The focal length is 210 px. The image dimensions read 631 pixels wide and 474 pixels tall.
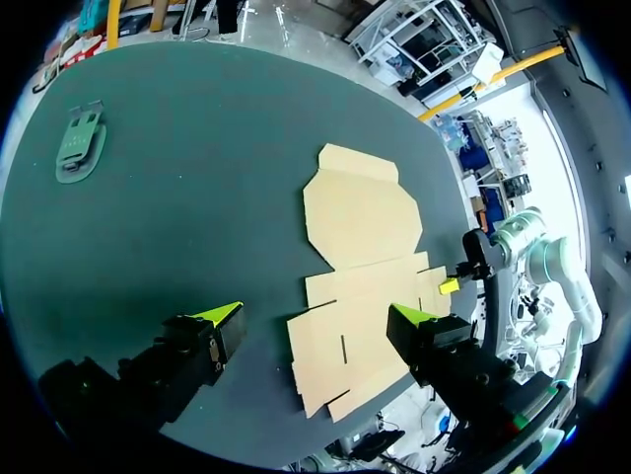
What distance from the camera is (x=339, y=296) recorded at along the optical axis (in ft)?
0.820

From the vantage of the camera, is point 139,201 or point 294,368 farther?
point 294,368

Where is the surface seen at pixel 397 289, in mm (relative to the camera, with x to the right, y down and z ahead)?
(131, 95, 312)

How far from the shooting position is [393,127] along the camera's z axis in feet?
1.434

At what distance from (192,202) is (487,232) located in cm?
454.8

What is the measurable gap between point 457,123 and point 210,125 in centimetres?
412.3

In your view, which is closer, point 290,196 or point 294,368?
point 294,368

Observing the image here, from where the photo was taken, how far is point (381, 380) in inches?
10.09

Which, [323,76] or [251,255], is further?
[323,76]

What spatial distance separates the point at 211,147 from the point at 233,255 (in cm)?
12.6

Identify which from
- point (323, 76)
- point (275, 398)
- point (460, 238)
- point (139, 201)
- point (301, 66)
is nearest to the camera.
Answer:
point (139, 201)

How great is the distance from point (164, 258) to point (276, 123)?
0.717ft

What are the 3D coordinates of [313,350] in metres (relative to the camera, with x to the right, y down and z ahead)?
(-0.005, 0.137, 0.213)

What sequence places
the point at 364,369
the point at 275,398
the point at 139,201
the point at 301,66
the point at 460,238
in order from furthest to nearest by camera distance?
the point at 460,238 > the point at 301,66 > the point at 364,369 > the point at 275,398 > the point at 139,201

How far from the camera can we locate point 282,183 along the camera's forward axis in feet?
0.797

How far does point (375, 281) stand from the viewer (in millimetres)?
288

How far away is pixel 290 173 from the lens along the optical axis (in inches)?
9.91

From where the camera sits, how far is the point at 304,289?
0.752ft

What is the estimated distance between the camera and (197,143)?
0.638ft

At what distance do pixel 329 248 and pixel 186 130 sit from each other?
0.228 meters

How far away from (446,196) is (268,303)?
1.843ft

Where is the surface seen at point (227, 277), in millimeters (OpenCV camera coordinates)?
(-88, 45, 188)

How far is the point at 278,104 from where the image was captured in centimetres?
26.7
